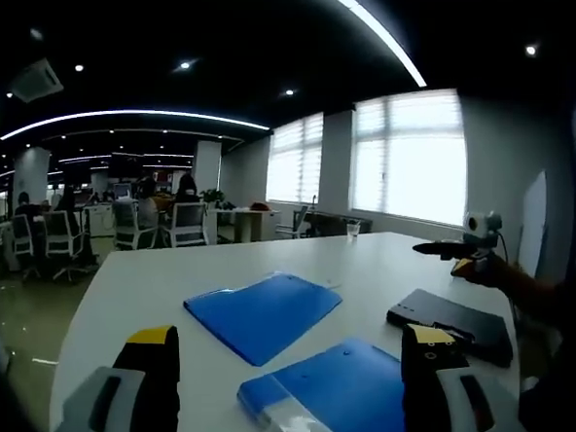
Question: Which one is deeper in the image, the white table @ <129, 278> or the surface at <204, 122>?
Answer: the surface at <204, 122>

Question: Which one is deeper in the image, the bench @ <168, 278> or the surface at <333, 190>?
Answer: the surface at <333, 190>

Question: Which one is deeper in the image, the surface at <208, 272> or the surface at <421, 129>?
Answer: the surface at <421, 129>

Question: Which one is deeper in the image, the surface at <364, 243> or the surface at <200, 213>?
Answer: the surface at <200, 213>

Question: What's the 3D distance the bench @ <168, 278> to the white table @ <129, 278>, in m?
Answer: 0.14 metres

